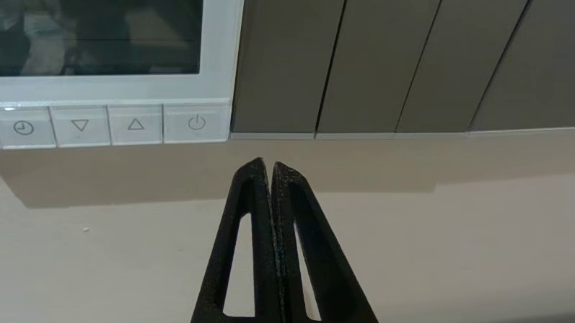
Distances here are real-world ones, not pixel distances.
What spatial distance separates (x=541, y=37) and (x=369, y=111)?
0.186ft

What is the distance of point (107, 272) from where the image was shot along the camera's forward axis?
209mm

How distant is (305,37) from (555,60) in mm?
87

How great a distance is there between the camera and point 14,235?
0.179 meters

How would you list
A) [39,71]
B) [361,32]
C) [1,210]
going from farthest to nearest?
[1,210], [361,32], [39,71]

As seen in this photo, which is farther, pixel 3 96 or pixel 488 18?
pixel 488 18

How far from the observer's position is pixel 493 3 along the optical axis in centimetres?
14.6

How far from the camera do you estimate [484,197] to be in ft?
0.791

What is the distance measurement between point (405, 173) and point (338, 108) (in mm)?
71

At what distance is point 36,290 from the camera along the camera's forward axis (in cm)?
20.5

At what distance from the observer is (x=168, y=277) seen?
0.222 meters

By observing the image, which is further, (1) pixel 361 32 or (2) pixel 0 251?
(2) pixel 0 251

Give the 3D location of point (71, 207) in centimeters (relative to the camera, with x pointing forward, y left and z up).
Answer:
(17.7, 8.6, -1.8)

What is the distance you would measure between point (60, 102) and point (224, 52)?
49mm

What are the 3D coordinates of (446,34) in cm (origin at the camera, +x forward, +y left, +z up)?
(14.9, -4.7, 3.8)

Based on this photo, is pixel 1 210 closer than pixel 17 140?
No

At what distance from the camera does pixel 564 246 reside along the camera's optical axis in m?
0.295

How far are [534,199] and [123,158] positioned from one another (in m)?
0.205

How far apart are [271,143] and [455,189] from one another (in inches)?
3.97

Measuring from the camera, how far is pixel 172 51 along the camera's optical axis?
0.420 ft

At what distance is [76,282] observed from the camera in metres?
0.208

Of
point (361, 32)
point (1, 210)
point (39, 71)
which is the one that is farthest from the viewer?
point (1, 210)

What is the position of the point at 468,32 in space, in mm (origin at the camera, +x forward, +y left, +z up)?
(151, -54, 39)
